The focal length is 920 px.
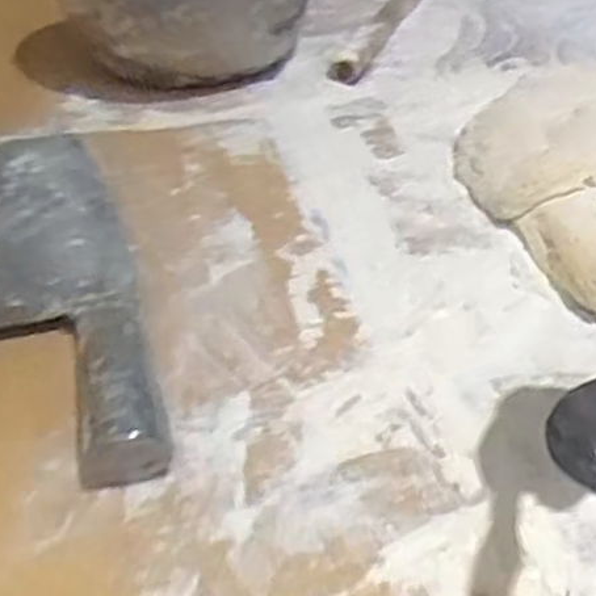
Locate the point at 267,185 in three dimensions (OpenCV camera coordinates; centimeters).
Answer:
(-1.8, -6.7, 54.9)

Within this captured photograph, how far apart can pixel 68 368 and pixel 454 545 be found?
18.7 cm

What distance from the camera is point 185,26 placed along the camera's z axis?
615 mm

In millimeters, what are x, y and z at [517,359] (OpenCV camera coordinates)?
(102, 28, 425)

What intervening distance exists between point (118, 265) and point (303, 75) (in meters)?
0.28

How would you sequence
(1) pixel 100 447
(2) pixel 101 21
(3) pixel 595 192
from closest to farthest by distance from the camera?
(1) pixel 100 447, (3) pixel 595 192, (2) pixel 101 21

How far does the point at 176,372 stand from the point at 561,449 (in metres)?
0.25

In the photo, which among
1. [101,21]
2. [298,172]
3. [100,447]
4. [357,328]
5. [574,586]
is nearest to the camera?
[574,586]

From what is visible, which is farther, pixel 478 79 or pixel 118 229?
pixel 478 79

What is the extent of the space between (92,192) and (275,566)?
28.1cm

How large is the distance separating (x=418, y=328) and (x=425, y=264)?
5.9cm

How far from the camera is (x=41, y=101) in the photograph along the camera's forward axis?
66.3 cm

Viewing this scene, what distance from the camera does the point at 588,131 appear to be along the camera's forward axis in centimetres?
52.9

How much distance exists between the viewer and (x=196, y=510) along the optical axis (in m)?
0.35

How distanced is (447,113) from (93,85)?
260 mm

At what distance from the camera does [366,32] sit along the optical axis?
70.6 centimetres

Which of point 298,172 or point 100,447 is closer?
point 100,447

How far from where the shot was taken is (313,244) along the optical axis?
50.1cm

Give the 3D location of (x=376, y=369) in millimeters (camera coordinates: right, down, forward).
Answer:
(36, 32, 419)

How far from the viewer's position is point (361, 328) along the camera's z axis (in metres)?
0.44

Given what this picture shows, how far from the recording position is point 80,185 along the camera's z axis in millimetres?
543

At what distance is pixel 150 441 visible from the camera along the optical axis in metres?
0.35

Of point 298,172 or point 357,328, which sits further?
point 298,172
